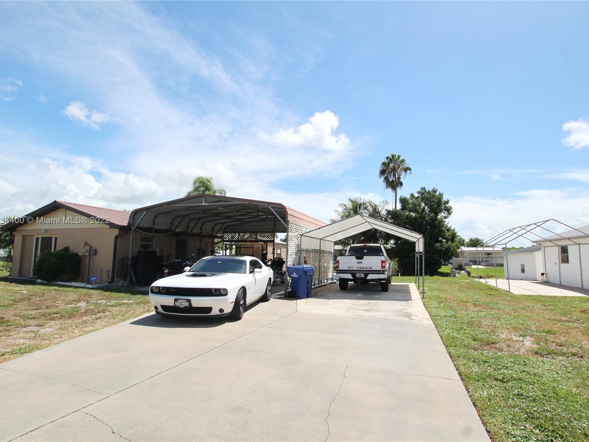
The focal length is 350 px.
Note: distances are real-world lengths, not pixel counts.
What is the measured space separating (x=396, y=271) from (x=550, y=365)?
78.5 feet

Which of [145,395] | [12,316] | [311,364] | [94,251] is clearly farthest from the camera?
[94,251]

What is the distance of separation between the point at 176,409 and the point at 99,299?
873 centimetres

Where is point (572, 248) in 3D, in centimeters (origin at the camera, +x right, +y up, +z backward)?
(1478, -147, -1794)

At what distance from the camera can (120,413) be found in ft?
11.5

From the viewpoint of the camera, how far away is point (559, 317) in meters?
8.37

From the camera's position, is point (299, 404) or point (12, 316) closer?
point (299, 404)

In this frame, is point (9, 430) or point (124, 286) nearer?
point (9, 430)

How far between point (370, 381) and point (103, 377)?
3.31m

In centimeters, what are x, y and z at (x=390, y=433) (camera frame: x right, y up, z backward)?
(87, -192, -311)

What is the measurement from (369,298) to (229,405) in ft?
29.9

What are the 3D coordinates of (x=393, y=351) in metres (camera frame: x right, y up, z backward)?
(1.62, -2.12, -5.60)

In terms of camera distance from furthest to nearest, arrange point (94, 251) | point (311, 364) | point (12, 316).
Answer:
point (94, 251) > point (12, 316) > point (311, 364)

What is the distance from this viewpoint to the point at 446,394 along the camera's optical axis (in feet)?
13.0

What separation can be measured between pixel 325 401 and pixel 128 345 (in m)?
3.68

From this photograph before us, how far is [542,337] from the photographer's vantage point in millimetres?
6373

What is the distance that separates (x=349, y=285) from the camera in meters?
17.1

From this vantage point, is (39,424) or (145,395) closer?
(39,424)

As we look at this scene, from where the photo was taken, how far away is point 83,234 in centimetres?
1562

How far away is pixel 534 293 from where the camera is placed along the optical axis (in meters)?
14.2

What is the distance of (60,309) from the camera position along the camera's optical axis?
29.6ft

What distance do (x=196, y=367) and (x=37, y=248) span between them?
16525 mm

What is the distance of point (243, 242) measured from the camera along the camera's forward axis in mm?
21792
